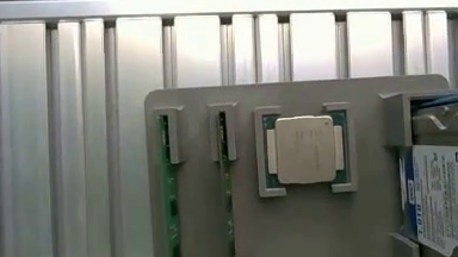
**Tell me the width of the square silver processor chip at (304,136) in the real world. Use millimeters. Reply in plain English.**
The square silver processor chip at (304,136) is approximately 37 mm in width.

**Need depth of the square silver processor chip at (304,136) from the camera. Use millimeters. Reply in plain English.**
The square silver processor chip at (304,136) has a depth from the camera of 303 mm.

